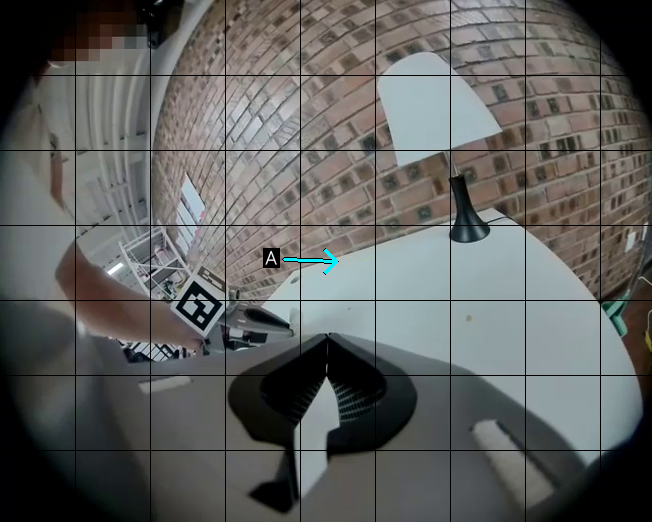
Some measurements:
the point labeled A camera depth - 0.563 m
